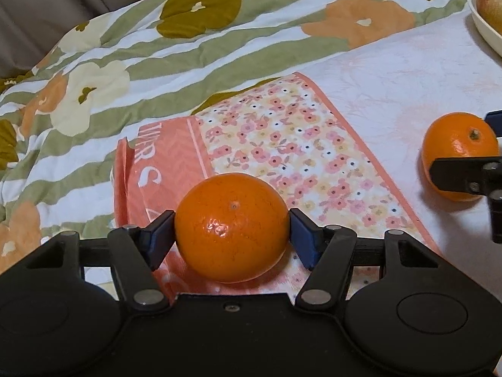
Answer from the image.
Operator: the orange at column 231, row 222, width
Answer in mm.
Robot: About 56 millimeters, judging by the image.
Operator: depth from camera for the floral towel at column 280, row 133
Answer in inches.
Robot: I'd estimate 8.6 inches.
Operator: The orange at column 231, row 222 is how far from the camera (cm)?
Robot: About 12.4 centimeters from the camera.
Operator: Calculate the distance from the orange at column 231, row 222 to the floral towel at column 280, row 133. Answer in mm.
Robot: Somewhere around 111 millimeters.
